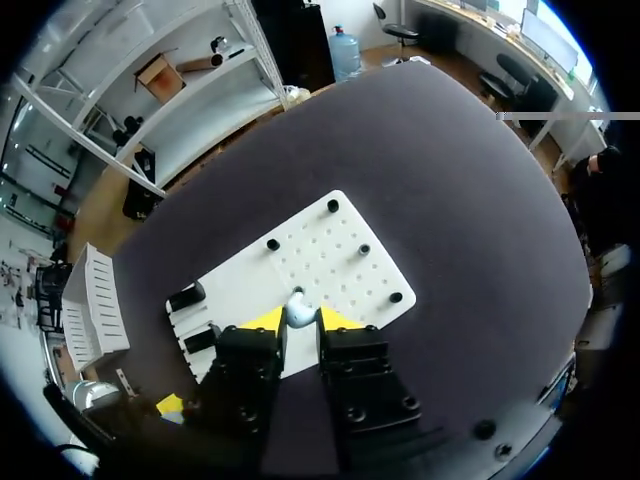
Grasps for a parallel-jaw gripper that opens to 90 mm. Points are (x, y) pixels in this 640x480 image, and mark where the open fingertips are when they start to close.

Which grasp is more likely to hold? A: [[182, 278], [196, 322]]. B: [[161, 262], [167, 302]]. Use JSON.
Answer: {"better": "A", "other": "misses"}

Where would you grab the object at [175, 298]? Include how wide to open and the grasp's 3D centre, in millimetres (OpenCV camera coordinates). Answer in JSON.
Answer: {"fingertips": [[187, 283], [197, 312]], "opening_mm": 41, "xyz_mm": [-151, 85, 239]}

